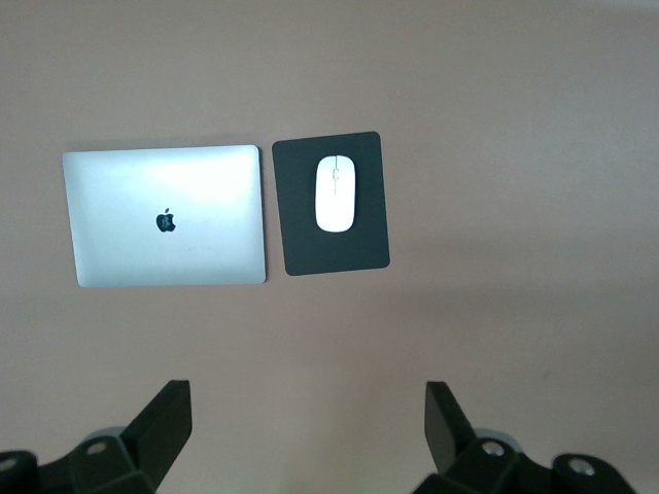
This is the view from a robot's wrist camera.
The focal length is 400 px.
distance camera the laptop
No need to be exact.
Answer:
0.61 m
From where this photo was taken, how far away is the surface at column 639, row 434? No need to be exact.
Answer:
0.66 m
